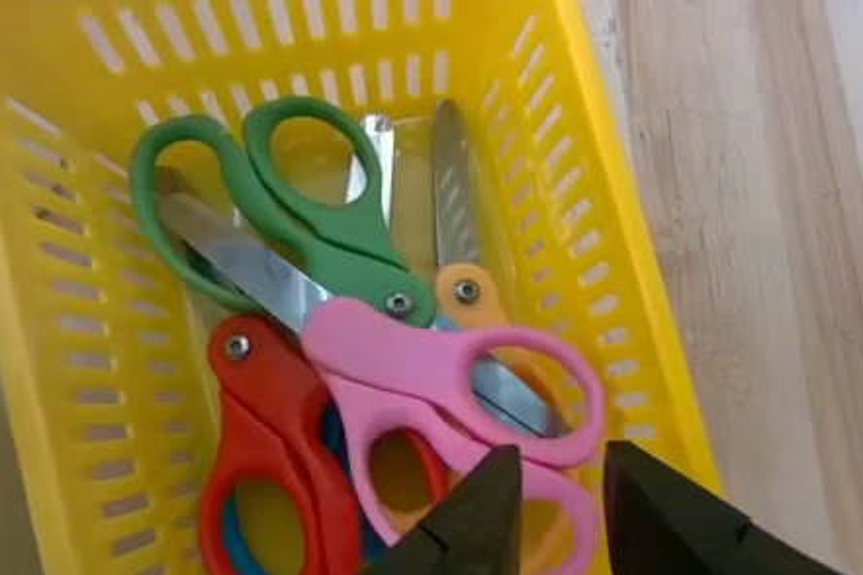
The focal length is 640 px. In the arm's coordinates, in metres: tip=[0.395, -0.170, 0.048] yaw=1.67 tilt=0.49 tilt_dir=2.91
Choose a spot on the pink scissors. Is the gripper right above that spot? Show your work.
Pink scissors: pixel (441, 382)
Where the gripper would land: (539, 463)
Error right in the image ≈ -0.020 m
Error up in the image ≈ 0.016 m
Image right, in the arm's axes = (cos(yaw), sin(yaw)) = (cos(1.67), sin(1.67)) = (-0.099, 0.995)
Image up, in the arm's axes = (-sin(yaw), cos(yaw)) = (-0.995, -0.099)
Move = error right * image right + error up * image up = -0.020 * (-0.099, 0.995) + 0.016 * (-0.995, -0.099) = (-0.014, -0.021) m
Target = tip + move = (0.395, -0.170) + (-0.014, -0.021) = (0.381, -0.191) m
Length of the move = sqrt((-0.014)^2 + (-0.021)^2) = 0.025 m
Lined up (within 0.02 m)? 0.025 >= 0.02, so no
